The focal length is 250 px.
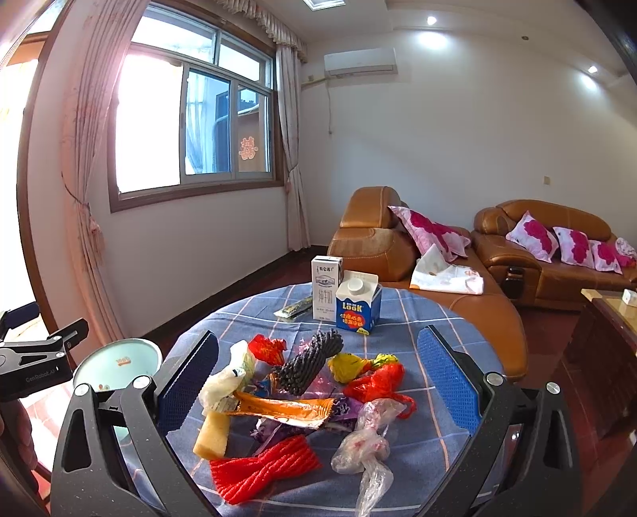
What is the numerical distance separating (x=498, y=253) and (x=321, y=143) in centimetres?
215.5

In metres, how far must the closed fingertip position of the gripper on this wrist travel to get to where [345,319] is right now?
0.35

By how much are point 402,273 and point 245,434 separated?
118.7 cm

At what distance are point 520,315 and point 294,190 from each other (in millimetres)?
2467

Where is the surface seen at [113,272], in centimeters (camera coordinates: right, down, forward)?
(-109.5, 6.1, 100.2)

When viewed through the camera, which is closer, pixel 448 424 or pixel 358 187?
pixel 448 424

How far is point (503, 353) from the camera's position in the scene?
0.64m

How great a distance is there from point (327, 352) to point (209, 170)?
71.74 inches

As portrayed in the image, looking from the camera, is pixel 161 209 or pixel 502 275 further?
pixel 502 275

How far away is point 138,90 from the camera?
0.93 metres

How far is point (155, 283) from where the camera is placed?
1286 mm

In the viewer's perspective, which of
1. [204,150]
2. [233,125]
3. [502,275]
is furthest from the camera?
[233,125]

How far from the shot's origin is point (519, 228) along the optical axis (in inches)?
62.69

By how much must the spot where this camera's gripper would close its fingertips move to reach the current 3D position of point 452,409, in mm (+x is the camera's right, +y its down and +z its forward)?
(52, 21, -58)

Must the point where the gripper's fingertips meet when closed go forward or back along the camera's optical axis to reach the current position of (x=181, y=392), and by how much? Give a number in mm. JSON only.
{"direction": "back", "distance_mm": 57}

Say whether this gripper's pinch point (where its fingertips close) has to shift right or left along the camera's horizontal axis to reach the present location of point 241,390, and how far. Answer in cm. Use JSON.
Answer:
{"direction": "left", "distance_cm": 9.5}

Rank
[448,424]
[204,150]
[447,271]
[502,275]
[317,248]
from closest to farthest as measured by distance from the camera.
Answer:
[448,424], [447,271], [502,275], [204,150], [317,248]

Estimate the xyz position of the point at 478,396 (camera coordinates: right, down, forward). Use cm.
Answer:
(5.4, 4.4, 5.8)

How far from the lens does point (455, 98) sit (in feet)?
6.10

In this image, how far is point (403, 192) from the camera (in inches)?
95.94

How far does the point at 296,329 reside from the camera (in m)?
0.48

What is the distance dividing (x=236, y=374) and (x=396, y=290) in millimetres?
452

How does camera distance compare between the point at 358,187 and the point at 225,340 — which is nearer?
the point at 225,340

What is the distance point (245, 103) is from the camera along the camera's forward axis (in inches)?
76.80

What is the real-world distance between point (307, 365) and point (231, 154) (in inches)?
79.55

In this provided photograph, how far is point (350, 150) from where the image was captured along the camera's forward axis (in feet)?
8.25

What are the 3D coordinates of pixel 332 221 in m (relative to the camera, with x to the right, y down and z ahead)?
(0.199, -0.455, 2.817)
